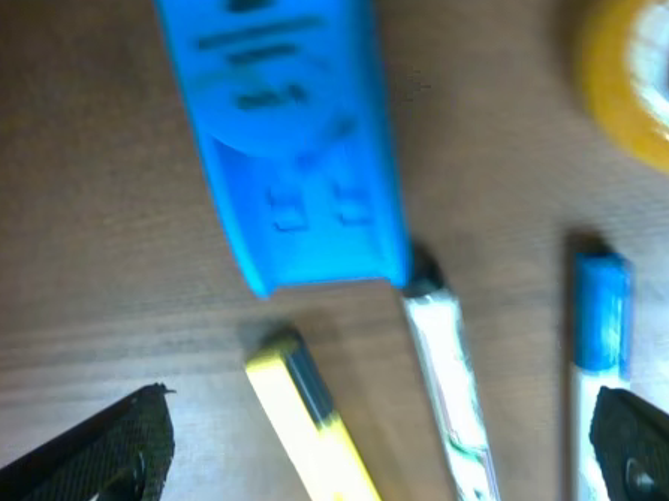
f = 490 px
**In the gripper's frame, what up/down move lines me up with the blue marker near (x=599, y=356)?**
It's 1.1 in down in the gripper's frame.

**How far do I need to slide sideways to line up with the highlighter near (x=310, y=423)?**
Estimate: 1.1 in left.

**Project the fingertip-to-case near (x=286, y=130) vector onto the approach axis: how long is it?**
2.3 in.

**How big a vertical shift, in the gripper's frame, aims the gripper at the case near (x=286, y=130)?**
Nudge it 1.6 in up.

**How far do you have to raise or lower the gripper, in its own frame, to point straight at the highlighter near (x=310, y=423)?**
Go 2.6 in down.

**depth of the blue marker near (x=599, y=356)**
Estimated at 6.0 in.

